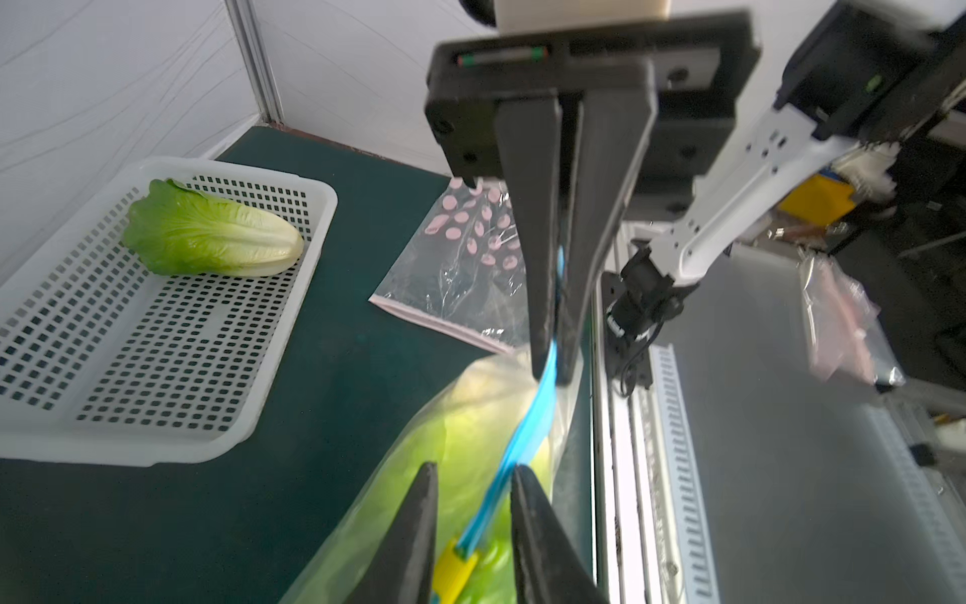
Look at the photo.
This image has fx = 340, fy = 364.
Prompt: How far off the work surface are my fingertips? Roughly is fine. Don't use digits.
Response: Thirty-three centimetres.

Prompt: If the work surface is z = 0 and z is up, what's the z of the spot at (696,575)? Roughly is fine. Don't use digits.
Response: Zero centimetres.

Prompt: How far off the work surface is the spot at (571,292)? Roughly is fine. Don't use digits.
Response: Thirty-seven centimetres.

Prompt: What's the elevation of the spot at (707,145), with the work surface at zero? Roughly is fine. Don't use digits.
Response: Thirty-nine centimetres.

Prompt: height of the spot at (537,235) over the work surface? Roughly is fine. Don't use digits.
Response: Thirty-seven centimetres.

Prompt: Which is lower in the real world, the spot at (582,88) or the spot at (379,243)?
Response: The spot at (379,243).

